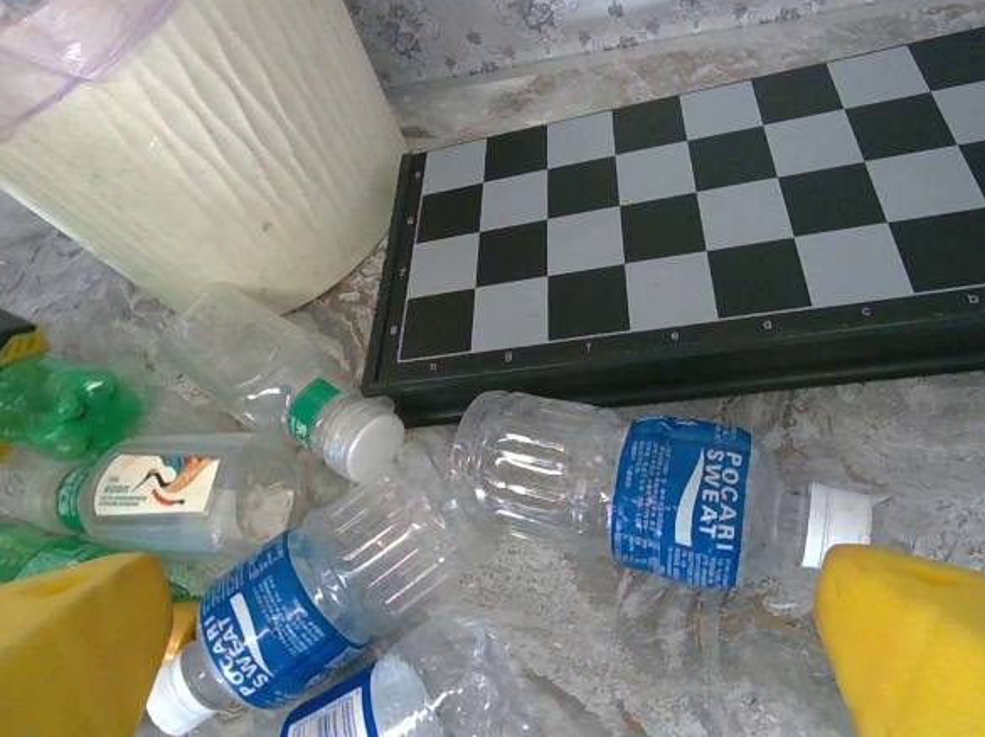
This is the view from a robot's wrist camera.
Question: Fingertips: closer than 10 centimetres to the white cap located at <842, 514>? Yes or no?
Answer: No

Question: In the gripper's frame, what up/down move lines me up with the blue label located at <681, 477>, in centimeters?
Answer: 7.8 down

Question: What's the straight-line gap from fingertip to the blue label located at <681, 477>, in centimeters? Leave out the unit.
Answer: 16.4

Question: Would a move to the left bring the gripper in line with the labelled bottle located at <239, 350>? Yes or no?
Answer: Yes

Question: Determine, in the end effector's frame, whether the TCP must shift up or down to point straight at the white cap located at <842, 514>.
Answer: down

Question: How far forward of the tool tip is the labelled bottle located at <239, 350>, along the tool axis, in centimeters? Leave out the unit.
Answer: 25.5

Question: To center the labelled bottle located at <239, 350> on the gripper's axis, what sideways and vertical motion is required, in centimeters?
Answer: 13.6 left, 9.1 down

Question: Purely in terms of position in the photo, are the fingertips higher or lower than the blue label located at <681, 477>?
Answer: Lower

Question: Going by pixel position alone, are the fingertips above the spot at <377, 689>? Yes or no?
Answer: Yes

